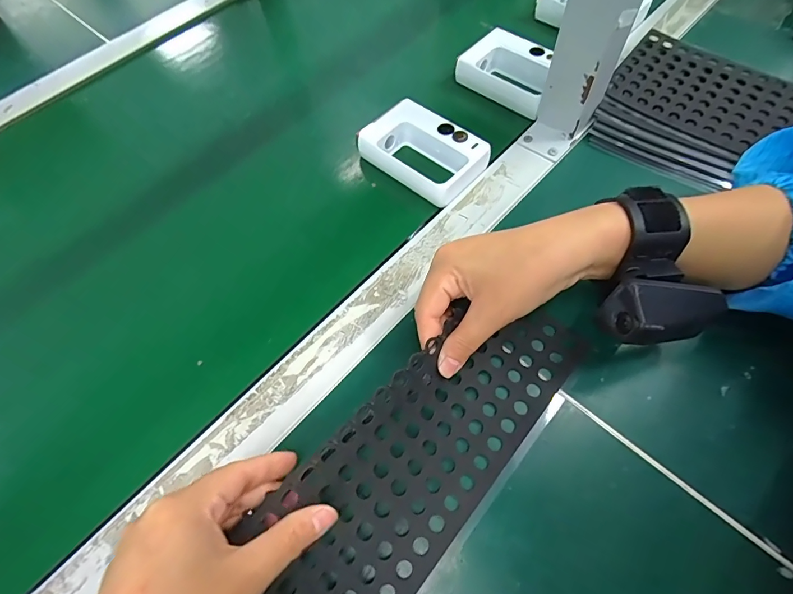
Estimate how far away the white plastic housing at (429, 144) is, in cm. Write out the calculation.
Edge pixels: (375, 119), (471, 182)
Physical size ≈ 9.6 cm
Apparent size = √((471 − 375)² + (182 − 119)²) = 115 px
Focal length ≈ 420 px
Distance = focal length × physical size ÷ apparent size = 420 × 9.6 ÷ 115 = 35.1 cm
